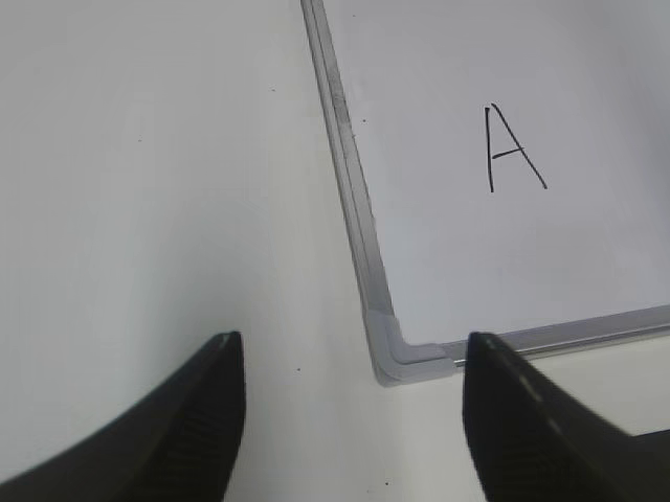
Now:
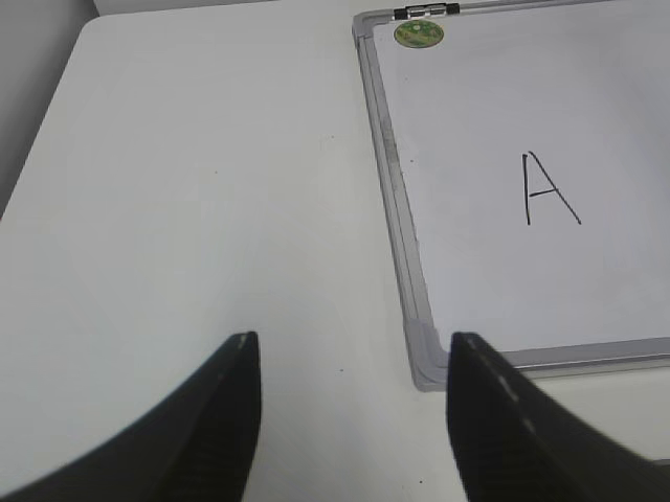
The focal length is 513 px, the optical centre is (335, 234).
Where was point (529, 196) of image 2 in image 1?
[492, 157]
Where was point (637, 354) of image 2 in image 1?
[601, 332]
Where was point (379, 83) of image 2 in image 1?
[323, 22]
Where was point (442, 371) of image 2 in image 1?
[403, 368]
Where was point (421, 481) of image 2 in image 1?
[386, 485]
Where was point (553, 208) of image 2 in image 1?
[517, 171]
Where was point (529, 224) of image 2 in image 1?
[492, 191]
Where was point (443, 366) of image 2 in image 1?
[405, 360]
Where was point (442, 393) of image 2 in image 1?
[405, 388]
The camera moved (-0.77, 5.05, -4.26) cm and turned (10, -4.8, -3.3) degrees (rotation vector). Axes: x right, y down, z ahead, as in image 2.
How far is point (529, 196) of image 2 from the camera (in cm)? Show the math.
In image 1: (492, 157)
Lens distortion: small
Corrected for the turn = (492, 157) rotated by (-10, 4.8, 3.3) degrees = (540, 257)
Parallax in y = 257 - 196 = 61 px
Pixels from centre = 257 - 234 = 23 px
Depth = (focal length × move down - pixels from centre × move ahead) / parallax = (513 × 5.05 - 23 × (-4.26)) / 61 = (2590.65 - (-97.98)) / 61 = 2688.63 / 61 = 44.1 cm
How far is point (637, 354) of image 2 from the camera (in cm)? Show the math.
In image 1: (601, 332)
Lens distortion: small
Corrected for the turn = (601, 332) rotated by (-10, 4.8, 3.3) degrees = (666, 455)
Parallax in y = 455 - 354 = 101 px
Pixels from centre = 455 - 234 = 221 px
Depth = (focal length × move down - pixels from centre × move ahead) / parallax = (513 × 5.05 - 221 × (-4.26)) / 101 = (2590.65 - (-941.46)) / 101 = 3532.11 / 101 = 35.0 cm
